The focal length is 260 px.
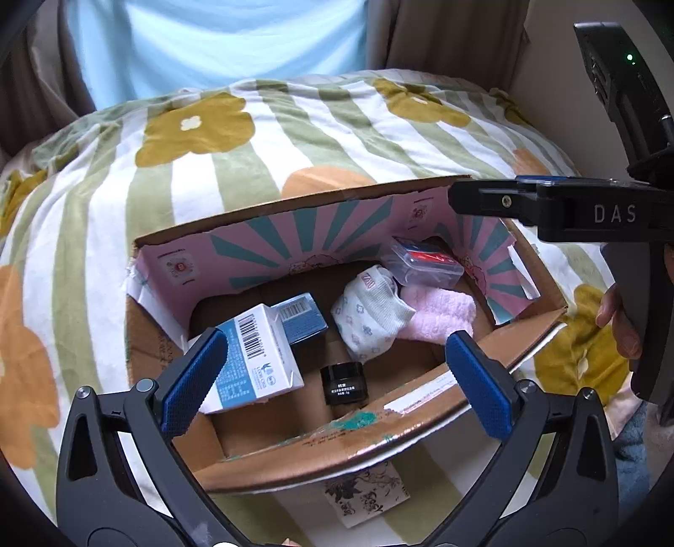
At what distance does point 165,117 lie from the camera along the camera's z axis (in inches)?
14.88

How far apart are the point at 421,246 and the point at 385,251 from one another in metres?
0.035

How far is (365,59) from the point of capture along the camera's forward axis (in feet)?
2.594

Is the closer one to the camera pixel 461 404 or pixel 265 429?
pixel 461 404

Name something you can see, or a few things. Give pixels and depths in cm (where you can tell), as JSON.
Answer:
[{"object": "white-and-blue carton", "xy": [257, 357], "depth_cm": 16.3}, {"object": "small printed card", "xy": [366, 492]}, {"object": "patterned white sock", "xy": [370, 313], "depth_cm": 20.1}, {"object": "small black jar", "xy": [343, 383], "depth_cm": 18.2}, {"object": "clear floss-pick case", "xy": [425, 263]}, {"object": "open cardboard box", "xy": [421, 414], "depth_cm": 11.6}]

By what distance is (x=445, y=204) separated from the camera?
0.244m

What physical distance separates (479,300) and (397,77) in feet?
2.431

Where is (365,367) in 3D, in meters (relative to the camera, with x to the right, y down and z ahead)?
(0.022, 0.088, 0.204)

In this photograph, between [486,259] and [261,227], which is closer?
[261,227]

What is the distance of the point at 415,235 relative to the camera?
26.5cm

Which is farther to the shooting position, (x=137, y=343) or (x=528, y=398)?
(x=137, y=343)

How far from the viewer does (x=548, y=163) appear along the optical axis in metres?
0.498

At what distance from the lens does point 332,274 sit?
257 millimetres

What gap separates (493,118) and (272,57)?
73.7cm

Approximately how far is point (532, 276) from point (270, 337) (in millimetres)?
226

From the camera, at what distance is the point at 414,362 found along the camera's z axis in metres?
0.209

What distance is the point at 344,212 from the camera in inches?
8.11

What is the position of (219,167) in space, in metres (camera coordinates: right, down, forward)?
(-0.162, -0.127, 0.311)
